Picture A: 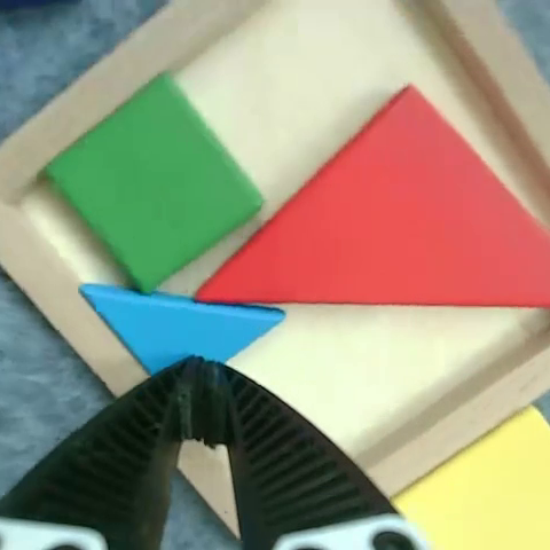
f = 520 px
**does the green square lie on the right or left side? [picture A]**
left

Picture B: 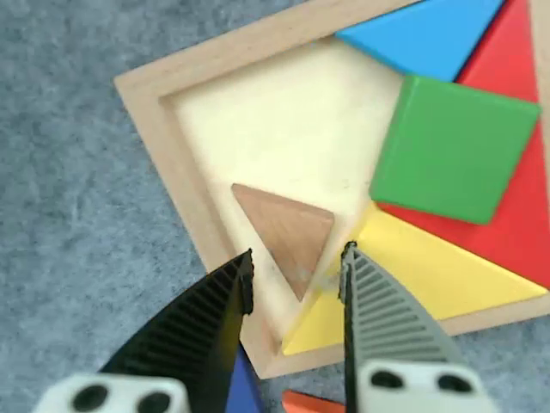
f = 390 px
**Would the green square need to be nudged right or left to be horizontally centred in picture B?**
left

